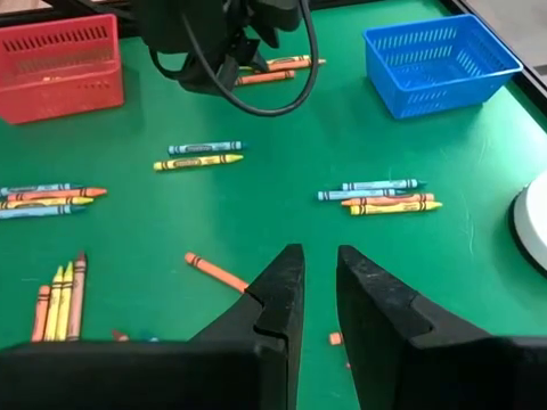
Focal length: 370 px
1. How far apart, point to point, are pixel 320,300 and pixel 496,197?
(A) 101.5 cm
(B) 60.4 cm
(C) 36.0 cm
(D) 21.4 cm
D
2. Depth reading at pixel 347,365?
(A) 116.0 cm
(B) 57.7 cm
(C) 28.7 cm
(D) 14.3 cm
C
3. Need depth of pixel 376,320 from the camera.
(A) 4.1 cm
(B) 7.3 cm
B
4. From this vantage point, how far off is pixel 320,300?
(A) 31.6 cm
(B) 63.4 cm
A
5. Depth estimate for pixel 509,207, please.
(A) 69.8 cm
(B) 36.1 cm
B
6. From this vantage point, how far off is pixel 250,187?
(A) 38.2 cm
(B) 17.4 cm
A
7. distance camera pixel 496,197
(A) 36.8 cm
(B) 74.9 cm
A
